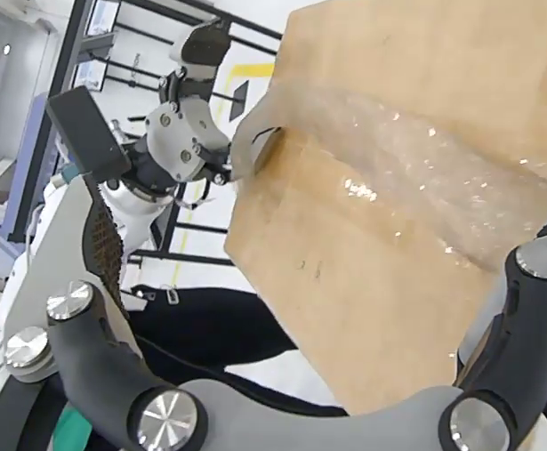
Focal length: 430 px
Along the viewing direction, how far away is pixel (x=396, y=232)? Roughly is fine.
Its depth is about 9 inches.
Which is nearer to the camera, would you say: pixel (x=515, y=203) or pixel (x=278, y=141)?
Pixel (x=515, y=203) is closest.
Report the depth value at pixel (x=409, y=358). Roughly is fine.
Depth: 8 inches.
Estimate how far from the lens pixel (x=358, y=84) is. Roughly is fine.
10 inches from the camera.
